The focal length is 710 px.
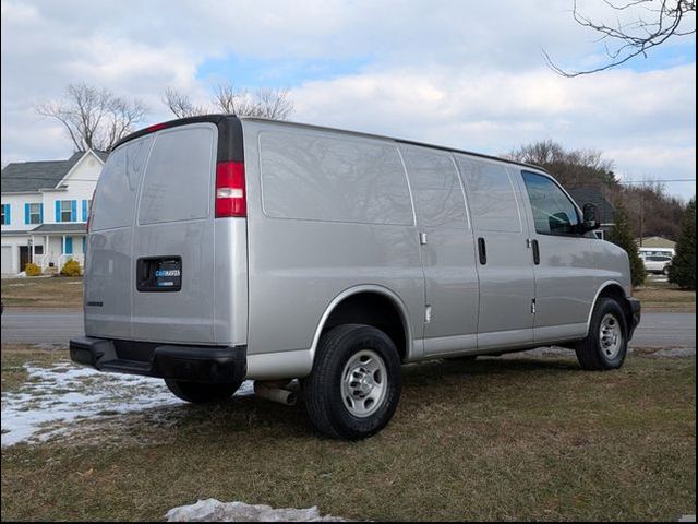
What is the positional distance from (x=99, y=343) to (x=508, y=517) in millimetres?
3209

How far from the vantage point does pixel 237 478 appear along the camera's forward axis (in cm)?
425

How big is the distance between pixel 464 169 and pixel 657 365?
12.6ft

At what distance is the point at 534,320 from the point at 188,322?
11.8ft

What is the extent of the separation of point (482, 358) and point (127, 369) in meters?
5.52

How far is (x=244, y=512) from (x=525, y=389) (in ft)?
13.0

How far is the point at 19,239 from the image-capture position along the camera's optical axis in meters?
45.0

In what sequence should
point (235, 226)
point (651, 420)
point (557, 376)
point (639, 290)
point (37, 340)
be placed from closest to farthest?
point (235, 226)
point (651, 420)
point (557, 376)
point (37, 340)
point (639, 290)

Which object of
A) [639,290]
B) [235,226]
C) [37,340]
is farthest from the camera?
[639,290]

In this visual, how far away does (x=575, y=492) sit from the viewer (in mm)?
3889

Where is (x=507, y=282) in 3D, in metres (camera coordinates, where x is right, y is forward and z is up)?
(1.45, 6.51, -0.18)

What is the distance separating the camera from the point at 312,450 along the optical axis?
484cm

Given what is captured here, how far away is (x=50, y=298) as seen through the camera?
27.1 m

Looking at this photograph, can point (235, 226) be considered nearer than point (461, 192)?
Yes

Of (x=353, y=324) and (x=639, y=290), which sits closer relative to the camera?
(x=353, y=324)

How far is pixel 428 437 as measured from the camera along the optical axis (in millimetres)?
5035

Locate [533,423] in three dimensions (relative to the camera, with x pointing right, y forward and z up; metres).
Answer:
(1.39, 5.36, -1.21)

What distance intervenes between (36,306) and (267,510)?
22634 mm

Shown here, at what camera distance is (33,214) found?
4562 cm

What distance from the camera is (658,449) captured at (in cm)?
459

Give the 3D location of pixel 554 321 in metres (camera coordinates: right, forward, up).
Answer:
(2.04, 7.10, -0.59)

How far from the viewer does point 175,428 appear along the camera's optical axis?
559cm

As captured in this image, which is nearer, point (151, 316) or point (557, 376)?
point (151, 316)
